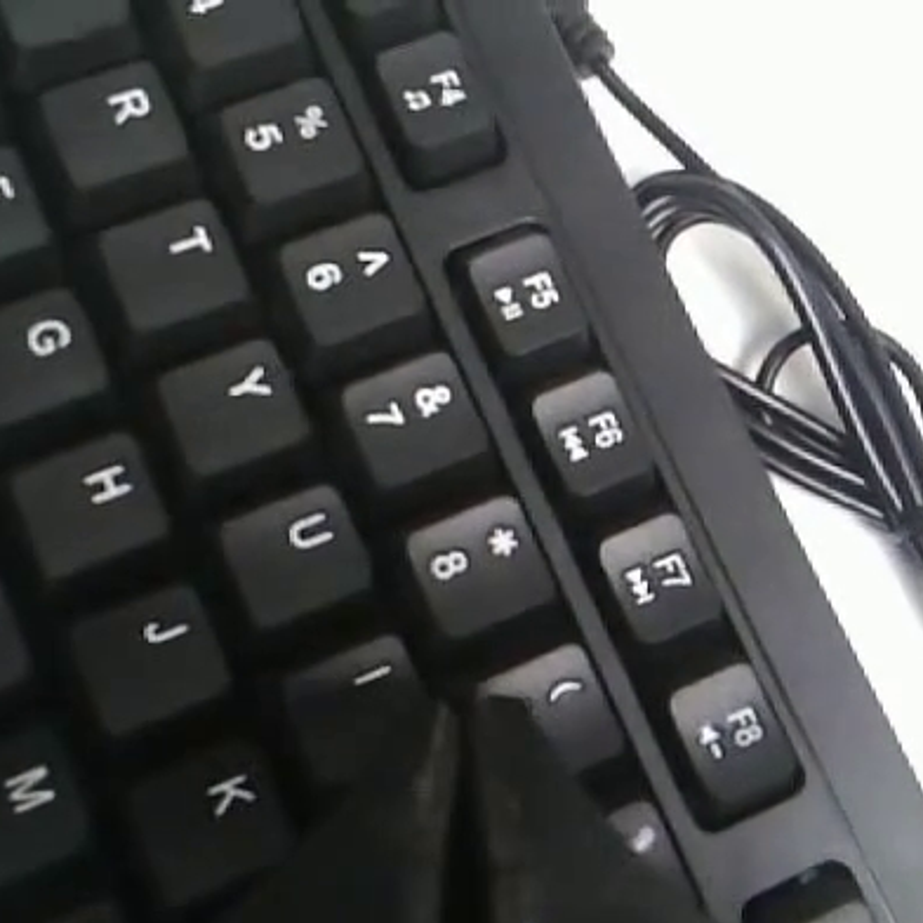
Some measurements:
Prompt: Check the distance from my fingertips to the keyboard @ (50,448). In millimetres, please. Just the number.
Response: 64

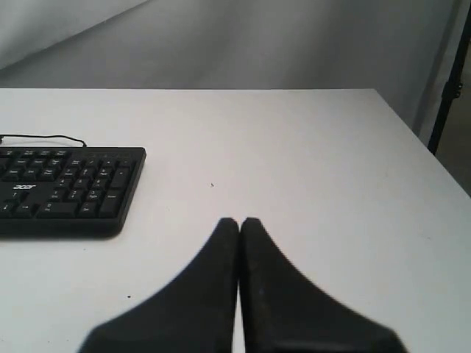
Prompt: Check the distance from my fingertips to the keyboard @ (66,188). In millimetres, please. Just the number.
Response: 323

